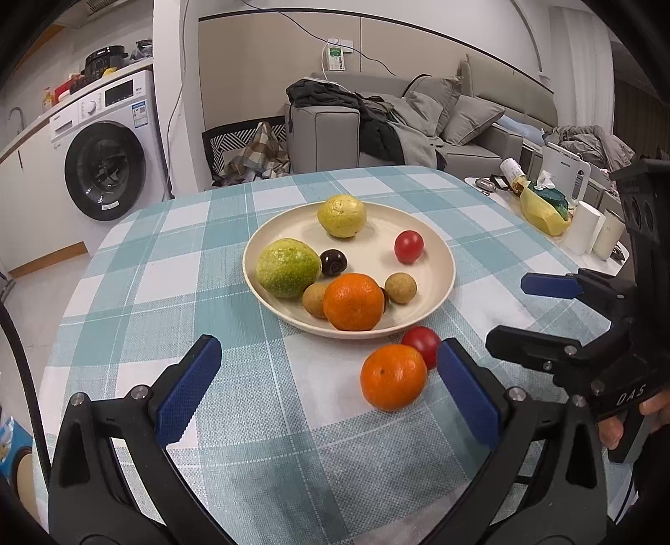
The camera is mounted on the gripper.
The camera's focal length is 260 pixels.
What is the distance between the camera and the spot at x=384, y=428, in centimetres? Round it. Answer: 13
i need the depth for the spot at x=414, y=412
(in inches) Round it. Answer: 6
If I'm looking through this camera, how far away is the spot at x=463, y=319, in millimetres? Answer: 200
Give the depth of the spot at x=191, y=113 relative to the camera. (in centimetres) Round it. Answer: 97
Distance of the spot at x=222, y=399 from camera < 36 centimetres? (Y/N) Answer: Y
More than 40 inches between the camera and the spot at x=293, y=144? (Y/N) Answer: Y
